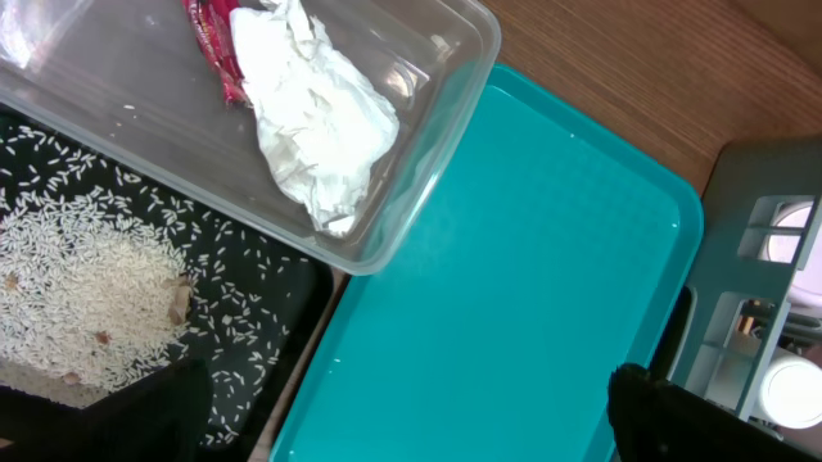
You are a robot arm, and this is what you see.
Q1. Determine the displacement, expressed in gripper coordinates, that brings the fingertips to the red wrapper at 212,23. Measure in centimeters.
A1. Left by 13.2 cm; up by 7.6 cm; forward by 23.3 cm

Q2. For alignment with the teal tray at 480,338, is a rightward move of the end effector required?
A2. Yes

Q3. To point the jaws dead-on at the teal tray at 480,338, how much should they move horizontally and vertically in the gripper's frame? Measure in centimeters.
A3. Right by 6.2 cm; down by 18.0 cm

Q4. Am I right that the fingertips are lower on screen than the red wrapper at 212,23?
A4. Yes

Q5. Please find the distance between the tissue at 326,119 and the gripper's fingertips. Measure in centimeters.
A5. 24.3 cm

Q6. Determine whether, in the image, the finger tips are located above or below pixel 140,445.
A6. Above

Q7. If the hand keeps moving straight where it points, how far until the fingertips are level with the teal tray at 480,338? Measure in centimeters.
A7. 22.6 cm

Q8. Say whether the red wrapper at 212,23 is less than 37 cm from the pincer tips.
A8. Yes

